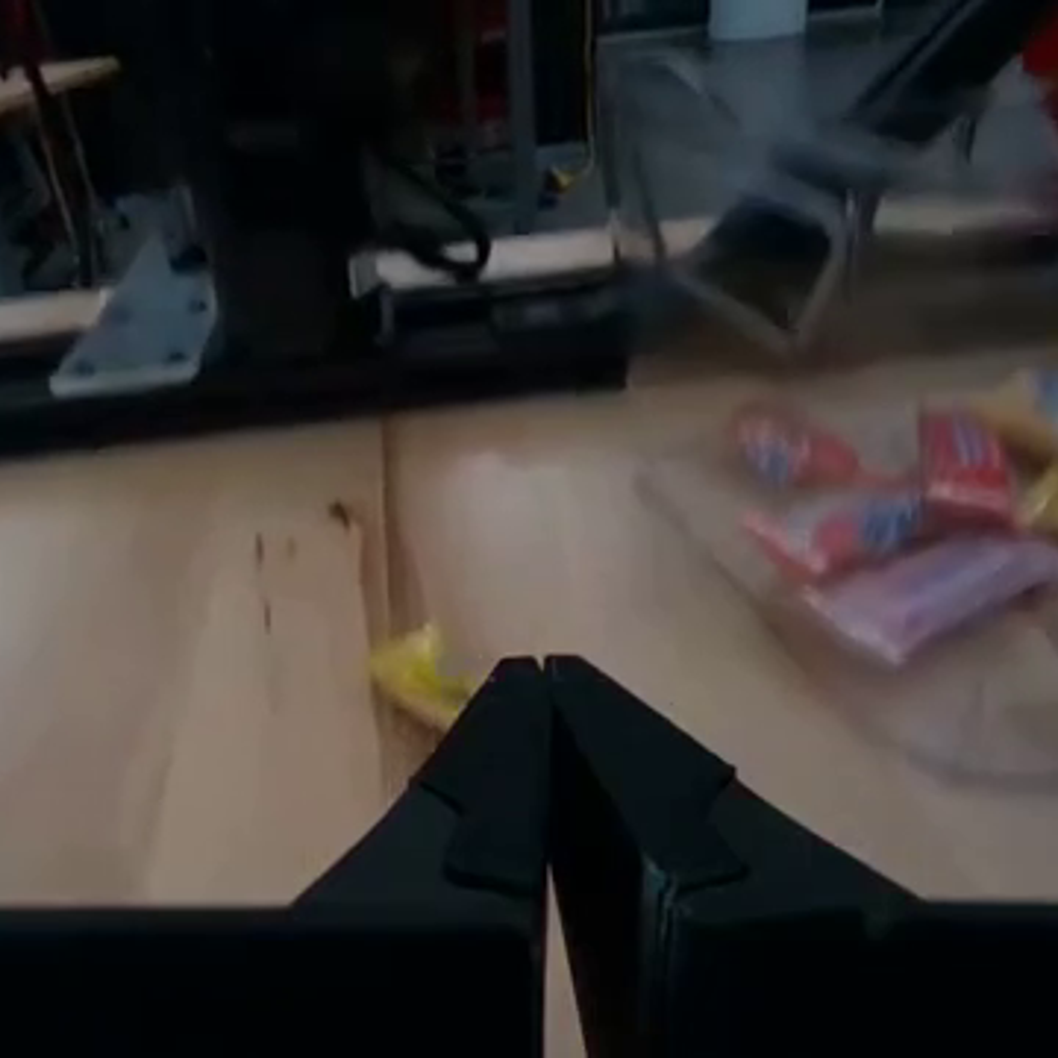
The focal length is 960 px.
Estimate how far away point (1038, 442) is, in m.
0.239
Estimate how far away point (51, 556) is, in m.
0.269
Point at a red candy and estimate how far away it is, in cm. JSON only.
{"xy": [968, 471], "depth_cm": 22.6}
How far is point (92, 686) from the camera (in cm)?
21.9
